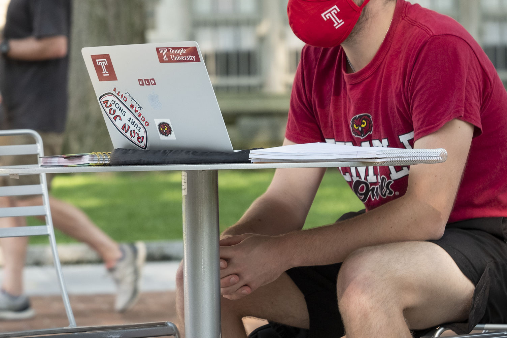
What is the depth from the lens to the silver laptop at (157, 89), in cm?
383.4
